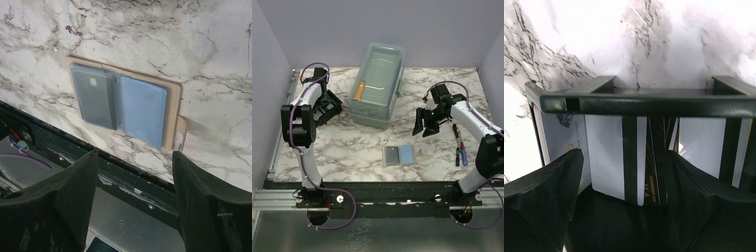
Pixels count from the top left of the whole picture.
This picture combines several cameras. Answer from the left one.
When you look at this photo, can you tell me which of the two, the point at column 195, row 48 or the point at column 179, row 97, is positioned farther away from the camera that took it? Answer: point at column 179, row 97
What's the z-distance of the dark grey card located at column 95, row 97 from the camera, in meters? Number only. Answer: 0.277
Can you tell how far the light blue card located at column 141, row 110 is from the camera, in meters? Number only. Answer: 0.253
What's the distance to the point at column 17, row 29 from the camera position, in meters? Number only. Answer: 0.302
